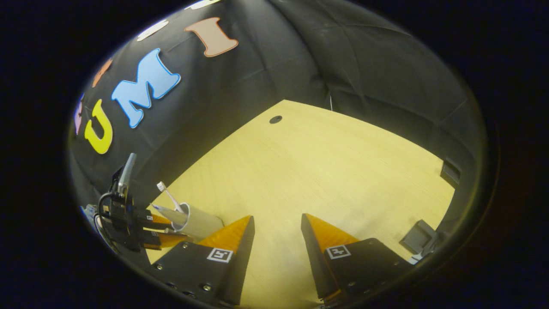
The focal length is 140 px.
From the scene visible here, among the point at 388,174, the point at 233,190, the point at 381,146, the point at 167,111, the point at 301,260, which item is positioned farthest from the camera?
the point at 167,111

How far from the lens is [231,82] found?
1.657 ft

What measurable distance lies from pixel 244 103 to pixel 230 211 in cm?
53.4

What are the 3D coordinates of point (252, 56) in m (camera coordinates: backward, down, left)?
(-0.466, -0.532, 0.106)

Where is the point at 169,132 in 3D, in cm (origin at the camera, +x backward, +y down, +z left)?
(-48.5, -13.4, 48.9)

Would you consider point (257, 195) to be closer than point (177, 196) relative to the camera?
Yes

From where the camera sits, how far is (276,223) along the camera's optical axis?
0.799ft

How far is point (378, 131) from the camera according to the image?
0.289 meters

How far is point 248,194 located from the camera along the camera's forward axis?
0.326 meters

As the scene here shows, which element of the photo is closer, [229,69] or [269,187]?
[269,187]

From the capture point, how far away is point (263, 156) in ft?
1.335

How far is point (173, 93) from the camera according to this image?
40.1cm

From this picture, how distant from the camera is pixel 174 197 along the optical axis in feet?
1.527

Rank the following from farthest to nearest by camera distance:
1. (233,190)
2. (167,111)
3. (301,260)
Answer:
(167,111), (233,190), (301,260)

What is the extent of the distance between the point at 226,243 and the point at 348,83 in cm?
63.7

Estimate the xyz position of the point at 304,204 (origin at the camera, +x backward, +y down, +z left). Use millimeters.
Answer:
(-253, 103, -57)

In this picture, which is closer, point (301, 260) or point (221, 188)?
point (301, 260)

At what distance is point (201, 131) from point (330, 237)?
0.655m

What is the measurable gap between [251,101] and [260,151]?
0.341m

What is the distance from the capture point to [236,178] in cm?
38.5

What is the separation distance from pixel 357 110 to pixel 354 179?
0.427 metres

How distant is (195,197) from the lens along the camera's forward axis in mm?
404

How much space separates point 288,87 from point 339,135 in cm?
45.7
